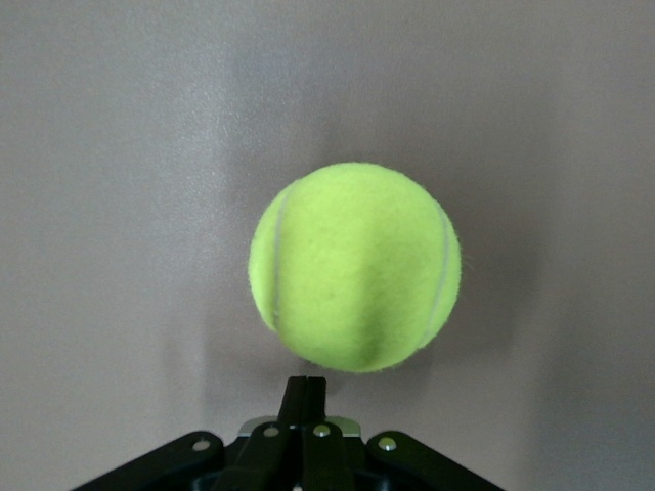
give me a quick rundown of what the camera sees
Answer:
A fuzzy yellow-green tennis ball sits in the middle of the view against a plain grey surface, with soft shadows around it. The black gripper, with a few metal screws or pins showing, comes in from the bottom edge. Nothing else is in view.
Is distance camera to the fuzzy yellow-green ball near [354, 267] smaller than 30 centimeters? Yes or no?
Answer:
yes
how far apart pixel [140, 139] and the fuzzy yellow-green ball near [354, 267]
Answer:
9.6 centimeters
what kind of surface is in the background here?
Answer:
It's a plain, smooth grey surface with a slight sheen.
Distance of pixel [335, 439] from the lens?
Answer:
11.2 centimeters
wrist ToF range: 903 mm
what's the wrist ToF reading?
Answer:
The wrist ToF reads 903 mm.
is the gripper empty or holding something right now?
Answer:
It looks empty, with nothing gripped in its jaws.
